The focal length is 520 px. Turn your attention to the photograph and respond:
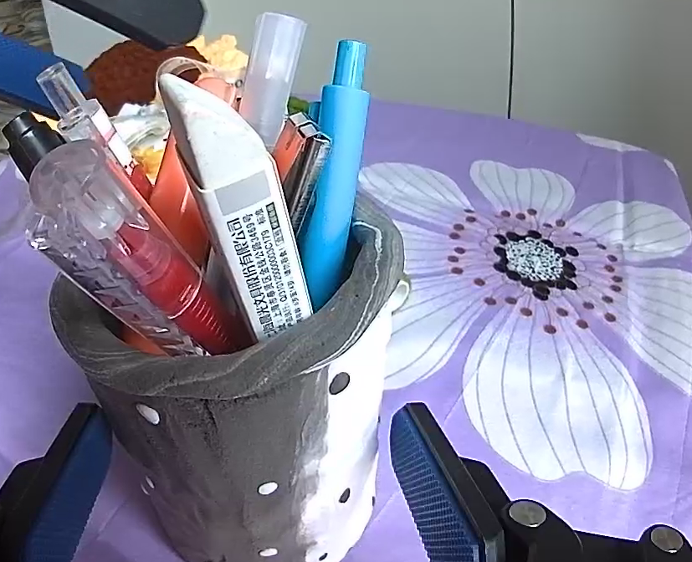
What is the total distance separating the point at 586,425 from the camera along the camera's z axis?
0.589 feet

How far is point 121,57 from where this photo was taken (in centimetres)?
37.5

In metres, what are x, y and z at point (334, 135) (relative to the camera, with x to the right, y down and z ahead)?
(-0.002, -0.027, 0.096)

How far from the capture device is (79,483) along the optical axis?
3.36 inches

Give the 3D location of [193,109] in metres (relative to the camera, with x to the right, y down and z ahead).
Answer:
(-0.020, -0.024, 0.066)

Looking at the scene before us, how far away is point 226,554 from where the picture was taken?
11.6 centimetres

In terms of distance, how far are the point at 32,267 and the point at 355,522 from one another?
24.5 centimetres

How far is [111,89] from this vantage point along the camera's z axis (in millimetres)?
362

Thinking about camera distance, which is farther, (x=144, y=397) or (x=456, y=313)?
(x=456, y=313)

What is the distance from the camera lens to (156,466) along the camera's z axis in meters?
0.096

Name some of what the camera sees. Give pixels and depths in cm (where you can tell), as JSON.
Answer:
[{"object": "gray pen cup", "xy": [258, 441], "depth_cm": 8.8}, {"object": "purple bench", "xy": [592, 524]}]

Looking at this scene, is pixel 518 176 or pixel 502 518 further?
pixel 518 176

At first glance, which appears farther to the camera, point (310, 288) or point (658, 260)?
point (658, 260)

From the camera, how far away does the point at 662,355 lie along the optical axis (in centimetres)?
20.4

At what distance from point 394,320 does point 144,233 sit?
17.2 centimetres

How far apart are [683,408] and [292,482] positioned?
0.175 meters

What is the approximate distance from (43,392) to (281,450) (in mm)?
155

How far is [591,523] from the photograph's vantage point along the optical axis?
147mm
